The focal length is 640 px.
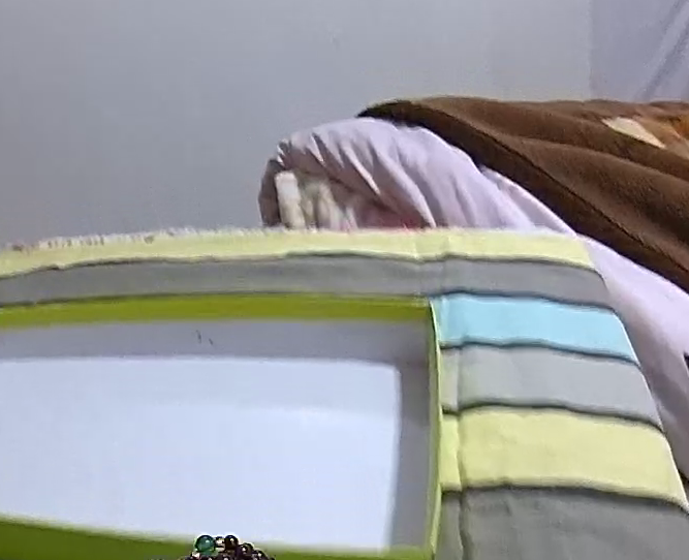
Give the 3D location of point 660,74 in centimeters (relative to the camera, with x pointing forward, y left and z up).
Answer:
(184.4, -105.2, 72.8)

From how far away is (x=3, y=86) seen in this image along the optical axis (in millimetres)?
1131

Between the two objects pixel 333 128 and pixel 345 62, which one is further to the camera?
pixel 345 62

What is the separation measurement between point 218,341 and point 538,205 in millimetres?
350

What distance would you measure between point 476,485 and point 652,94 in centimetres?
202.4

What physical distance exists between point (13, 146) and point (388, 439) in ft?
3.94

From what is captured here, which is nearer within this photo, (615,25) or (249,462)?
(249,462)

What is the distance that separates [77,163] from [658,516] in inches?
50.56

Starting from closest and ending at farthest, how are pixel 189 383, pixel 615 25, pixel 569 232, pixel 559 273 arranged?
pixel 189 383, pixel 559 273, pixel 569 232, pixel 615 25

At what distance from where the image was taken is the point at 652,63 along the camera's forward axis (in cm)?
181.1

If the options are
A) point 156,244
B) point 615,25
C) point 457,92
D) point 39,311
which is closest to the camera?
point 39,311

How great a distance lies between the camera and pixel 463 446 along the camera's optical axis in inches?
10.12

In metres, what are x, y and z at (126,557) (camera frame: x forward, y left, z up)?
(0.192, 0.073, -0.093)

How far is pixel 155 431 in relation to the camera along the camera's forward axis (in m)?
0.28

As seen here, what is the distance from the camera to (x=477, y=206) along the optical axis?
565 millimetres

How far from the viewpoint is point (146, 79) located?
1256 mm

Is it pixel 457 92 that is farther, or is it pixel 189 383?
pixel 457 92

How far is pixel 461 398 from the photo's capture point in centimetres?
28.7

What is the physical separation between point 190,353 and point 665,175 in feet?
1.69

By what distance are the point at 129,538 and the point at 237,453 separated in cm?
8.0

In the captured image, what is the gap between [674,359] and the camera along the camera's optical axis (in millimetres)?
392

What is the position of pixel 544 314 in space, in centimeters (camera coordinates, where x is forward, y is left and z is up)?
(35.2, -11.4, -1.4)

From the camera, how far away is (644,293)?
452mm
